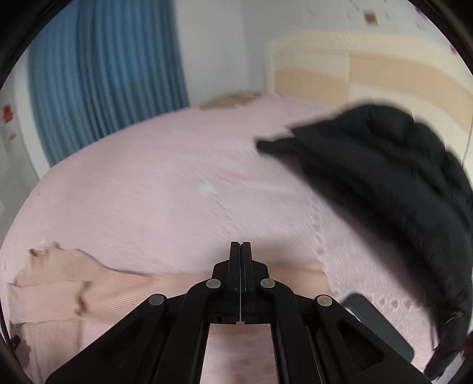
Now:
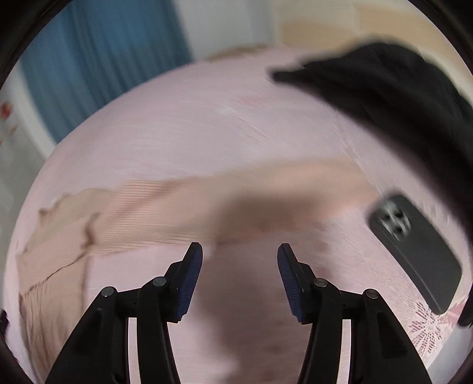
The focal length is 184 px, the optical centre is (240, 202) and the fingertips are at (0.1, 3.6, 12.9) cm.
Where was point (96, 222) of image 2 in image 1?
[87, 293]
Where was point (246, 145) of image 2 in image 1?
[219, 239]
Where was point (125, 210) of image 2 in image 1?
[112, 291]
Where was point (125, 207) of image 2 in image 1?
[112, 289]
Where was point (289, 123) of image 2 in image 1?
[264, 213]
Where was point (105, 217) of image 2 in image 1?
[96, 293]
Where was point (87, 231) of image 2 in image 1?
[79, 299]
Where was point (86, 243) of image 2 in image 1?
[79, 309]
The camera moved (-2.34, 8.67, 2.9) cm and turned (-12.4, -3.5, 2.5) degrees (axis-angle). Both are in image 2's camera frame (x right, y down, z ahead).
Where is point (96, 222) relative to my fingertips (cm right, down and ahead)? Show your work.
Match in image 1: (87, 293)
Lens distortion: too large to triangulate
Depth by eye ≈ 21.6 cm
Right of the camera ≈ -22.1 cm
Down from the camera ≈ 3.1 cm
Offset = (right, down, depth) - fingertips = (-22.1, 3.1, 21.6) - (0.1, 3.6, 12.9) = (-22.2, -0.5, 8.7) cm
Between the fingers? no
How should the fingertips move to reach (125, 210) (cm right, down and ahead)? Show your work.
Match in image 1: (112, 291)
Lens distortion: too large to triangulate
Depth by eye ≈ 21.4 cm
Right of the camera ≈ -15.7 cm
Down from the camera ≈ 1.1 cm
Offset = (right, down, depth) - fingertips = (-15.7, 1.1, 21.4) - (0.1, 3.6, 12.9) = (-15.8, -2.5, 8.5) cm
Between the fingers? no
